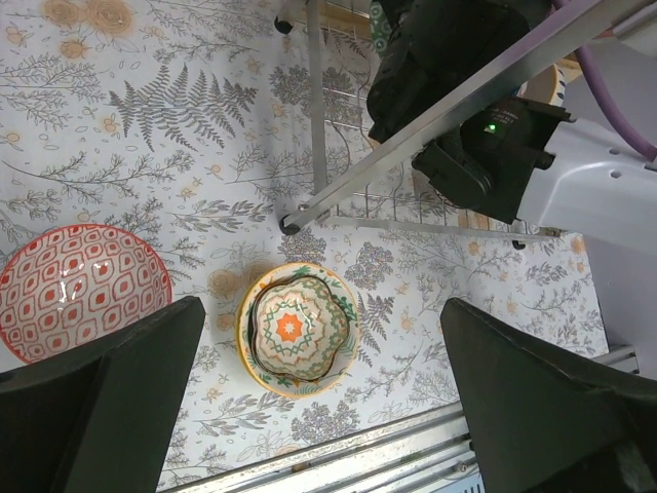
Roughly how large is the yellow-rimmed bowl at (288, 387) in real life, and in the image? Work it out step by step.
Actual size: about 12.2 cm
Opposite edges: (297, 263), (297, 397)
Size in pixels = 397 - 263 = 134 px
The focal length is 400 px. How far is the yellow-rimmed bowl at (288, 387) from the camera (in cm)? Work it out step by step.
Depth = focal length * actual size / size in pixels = 400 * 12.2 / 134 = 36.4 cm
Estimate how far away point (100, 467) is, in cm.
8.2
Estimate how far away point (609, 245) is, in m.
0.739
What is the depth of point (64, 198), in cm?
35.9
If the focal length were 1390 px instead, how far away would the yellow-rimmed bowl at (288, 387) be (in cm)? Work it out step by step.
Depth = focal length * actual size / size in pixels = 1390 * 12.2 / 134 = 126.6 cm
